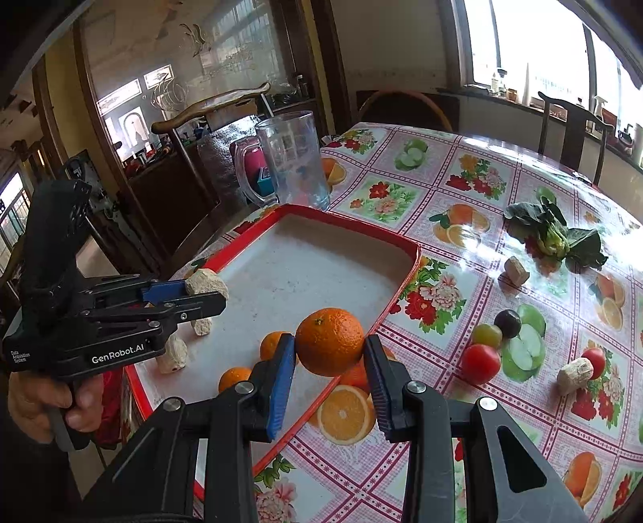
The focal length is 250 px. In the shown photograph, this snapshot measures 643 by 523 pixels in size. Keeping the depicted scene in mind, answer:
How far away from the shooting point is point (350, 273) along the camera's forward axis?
0.264 metres

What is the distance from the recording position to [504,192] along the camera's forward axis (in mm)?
294

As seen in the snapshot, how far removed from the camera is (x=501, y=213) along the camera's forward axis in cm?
28.1

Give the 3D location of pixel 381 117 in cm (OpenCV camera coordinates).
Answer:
(38.8, -115.4, 149.3)

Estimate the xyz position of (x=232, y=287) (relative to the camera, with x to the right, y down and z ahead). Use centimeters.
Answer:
(-11.4, 1.2, 28.1)

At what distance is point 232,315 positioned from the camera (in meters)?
0.252

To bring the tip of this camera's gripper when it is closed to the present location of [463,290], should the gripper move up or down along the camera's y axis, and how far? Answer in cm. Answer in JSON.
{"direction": "up", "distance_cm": 2.3}

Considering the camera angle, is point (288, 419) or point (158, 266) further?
point (158, 266)

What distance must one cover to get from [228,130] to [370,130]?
450mm

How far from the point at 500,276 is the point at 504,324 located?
75mm

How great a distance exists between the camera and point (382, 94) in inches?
53.72

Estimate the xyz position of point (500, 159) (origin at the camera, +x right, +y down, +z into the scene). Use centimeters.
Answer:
(29.9, -20.3, 31.4)

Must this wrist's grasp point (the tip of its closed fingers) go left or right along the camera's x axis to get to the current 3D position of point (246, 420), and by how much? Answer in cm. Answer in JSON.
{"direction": "left", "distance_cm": 2.6}

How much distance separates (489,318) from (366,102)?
6.117 ft

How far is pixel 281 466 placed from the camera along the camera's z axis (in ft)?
0.474

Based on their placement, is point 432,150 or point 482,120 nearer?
point 432,150

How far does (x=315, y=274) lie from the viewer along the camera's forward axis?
271mm

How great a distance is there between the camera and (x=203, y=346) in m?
0.229

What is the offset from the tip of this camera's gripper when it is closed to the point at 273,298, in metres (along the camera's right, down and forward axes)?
(-0.058, -0.014, 0.130)

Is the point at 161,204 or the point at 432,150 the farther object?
the point at 161,204

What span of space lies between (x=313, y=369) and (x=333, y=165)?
0.378m

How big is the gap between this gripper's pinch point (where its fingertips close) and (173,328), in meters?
0.099

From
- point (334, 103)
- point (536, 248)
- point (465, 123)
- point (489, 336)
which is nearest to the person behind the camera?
point (489, 336)

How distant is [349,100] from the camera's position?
1.512 metres

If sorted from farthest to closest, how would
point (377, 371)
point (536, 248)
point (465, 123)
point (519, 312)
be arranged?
point (465, 123) → point (536, 248) → point (519, 312) → point (377, 371)

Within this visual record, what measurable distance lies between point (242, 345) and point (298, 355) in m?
0.131

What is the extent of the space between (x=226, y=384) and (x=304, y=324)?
100 mm
